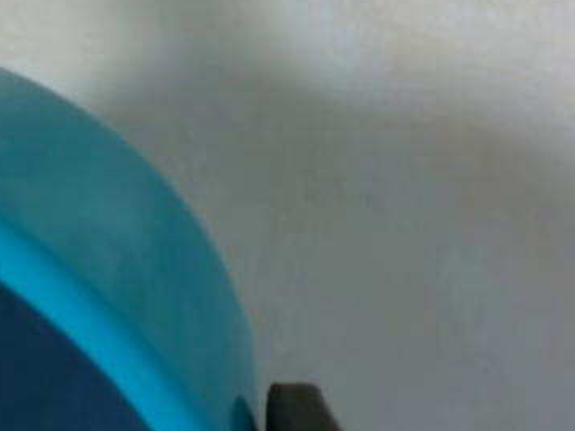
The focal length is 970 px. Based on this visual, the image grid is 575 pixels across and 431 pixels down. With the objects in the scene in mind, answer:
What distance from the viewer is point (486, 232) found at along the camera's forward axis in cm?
19.1

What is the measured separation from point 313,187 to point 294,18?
0.033m

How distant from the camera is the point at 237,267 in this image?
19.5 cm

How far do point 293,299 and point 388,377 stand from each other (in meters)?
0.025

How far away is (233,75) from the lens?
18.5cm

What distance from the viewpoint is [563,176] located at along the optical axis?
0.187 metres

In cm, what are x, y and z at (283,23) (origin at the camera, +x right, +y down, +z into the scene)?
(-0.1, -3.6, 18.2)

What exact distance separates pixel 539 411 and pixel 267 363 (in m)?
0.055

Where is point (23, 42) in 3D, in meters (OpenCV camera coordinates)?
(-0.051, -0.034, 0.186)

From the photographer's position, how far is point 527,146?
186mm

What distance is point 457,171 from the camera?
0.188 metres

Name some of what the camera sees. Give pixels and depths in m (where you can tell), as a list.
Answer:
- pan (77, 240)
- pale table (507, 16): 0.180 m

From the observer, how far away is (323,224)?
19.2cm

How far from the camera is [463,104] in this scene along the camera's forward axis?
18.5 cm
